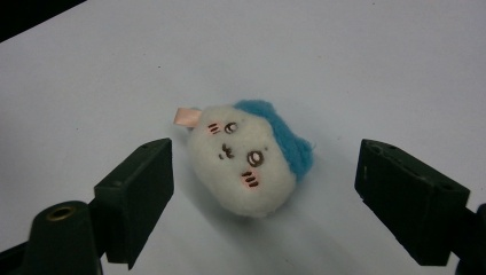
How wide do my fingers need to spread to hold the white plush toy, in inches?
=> 2.5 inches
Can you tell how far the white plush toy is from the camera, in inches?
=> 4.4 inches
